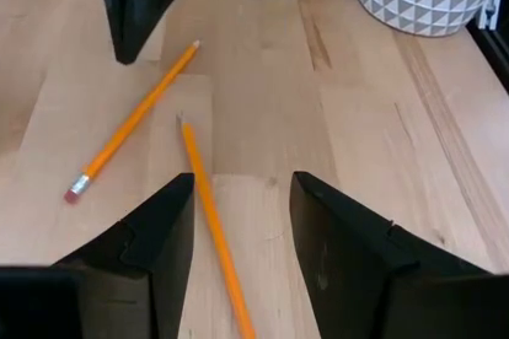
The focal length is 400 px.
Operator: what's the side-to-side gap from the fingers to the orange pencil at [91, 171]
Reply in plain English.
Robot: I need to move sideways to line up with the orange pencil at [91, 171], and the move is 9.2 cm left.
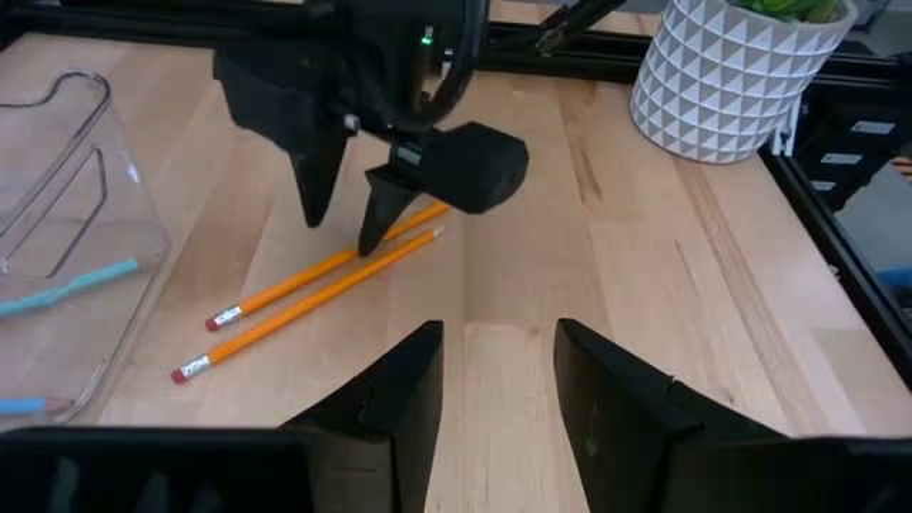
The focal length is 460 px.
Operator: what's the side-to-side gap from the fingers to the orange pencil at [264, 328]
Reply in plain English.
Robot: I need to move sideways to line up with the orange pencil at [264, 328], and the move is 12.5 cm left.
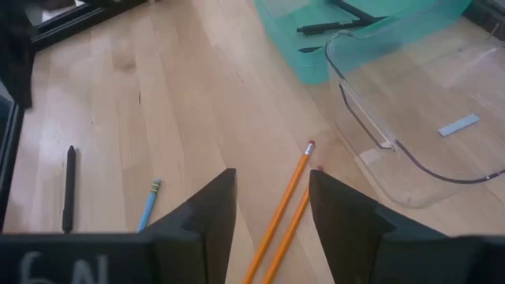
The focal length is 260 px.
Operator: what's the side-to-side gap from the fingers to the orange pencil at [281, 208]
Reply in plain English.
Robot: I need to move sideways to line up with the orange pencil at [281, 208], and the move is 2.2 cm right.
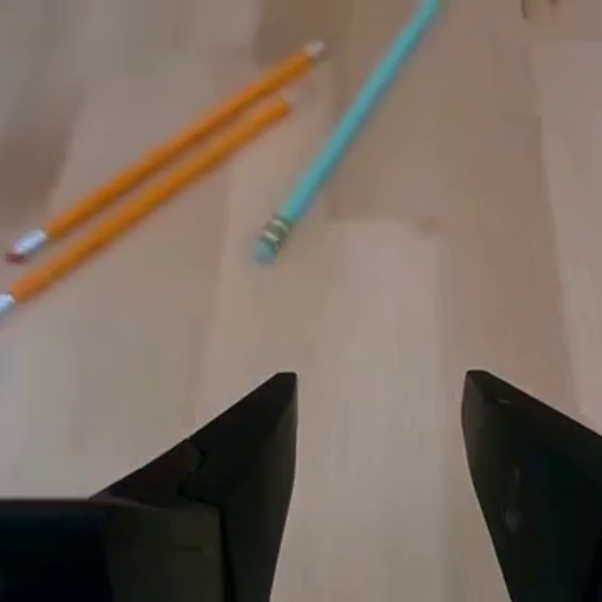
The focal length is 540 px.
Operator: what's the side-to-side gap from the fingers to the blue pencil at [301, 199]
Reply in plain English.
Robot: I need to move sideways to line up with the blue pencil at [301, 199], and the move is 2.5 cm left.
